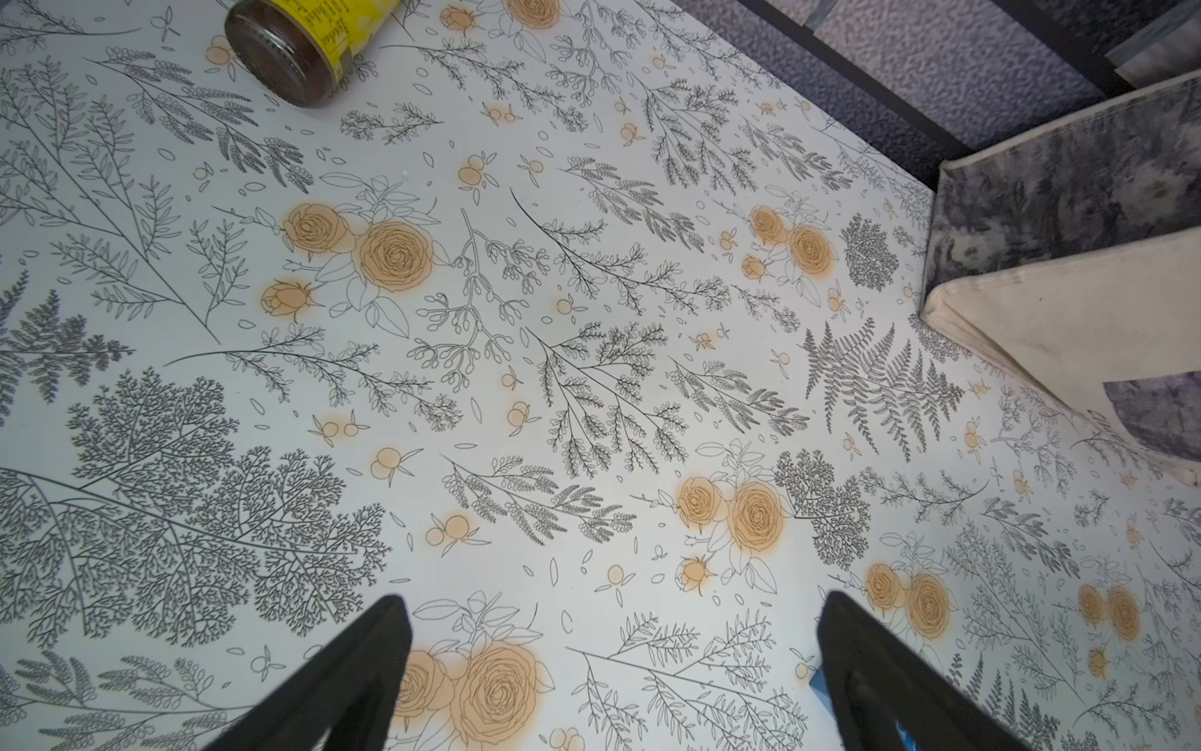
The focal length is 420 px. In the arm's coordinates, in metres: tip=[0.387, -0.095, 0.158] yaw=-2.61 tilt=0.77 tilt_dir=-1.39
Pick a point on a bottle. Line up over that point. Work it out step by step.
Bottle: pixel (294, 40)
Where the gripper would land: (522, 539)
Error right in the image ≈ -0.124 m
Error up in the image ≈ 0.220 m
Image right, in the arm's axes = (cos(yaw), sin(yaw)) = (cos(-2.61), sin(-2.61)) = (-0.862, -0.507)
Image up, in the arm's axes = (-sin(yaw), cos(yaw)) = (0.507, -0.862)
Move = error right × image right + error up × image up = -0.124 × (-0.862, -0.507) + 0.220 × (0.507, -0.862) = (0.218, -0.127) m
New position = tip + move = (0.387, -0.095) + (0.218, -0.127) = (0.605, -0.222) m
Length of the move = √(0.218² + (-0.127)²) = 0.252 m
Lined up before moving (within 0.02 m)? 0.252 ≥ 0.02, so no
